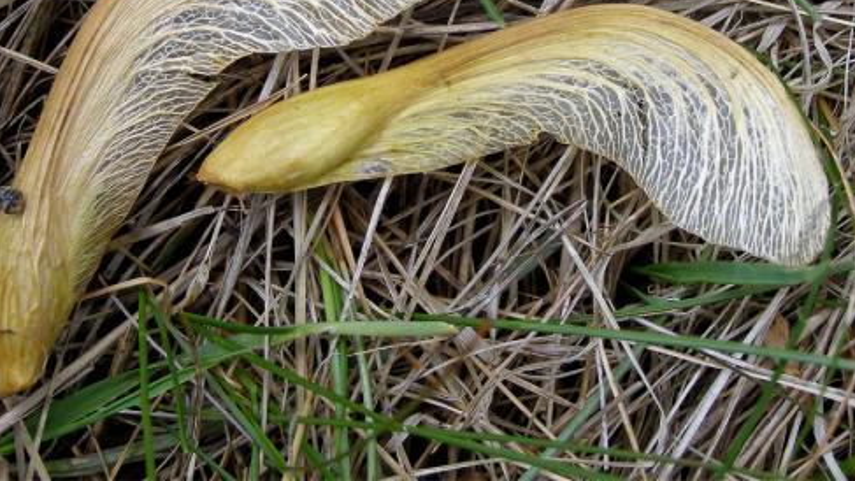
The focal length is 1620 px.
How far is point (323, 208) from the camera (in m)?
0.114
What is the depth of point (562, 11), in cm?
11.3
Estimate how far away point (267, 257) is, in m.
0.113
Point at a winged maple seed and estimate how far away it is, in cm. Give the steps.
Location: (578, 100)
Edge pixels: (241, 127), (810, 137)
Size in pixels = sqrt((810 - 241)^2 + (137 - 127)^2) = 569 px
Real size ≈ 3.9 cm
Depth = focal length * real size / size in pixels = 1620 * 3.9 / 569 = 11.1 cm
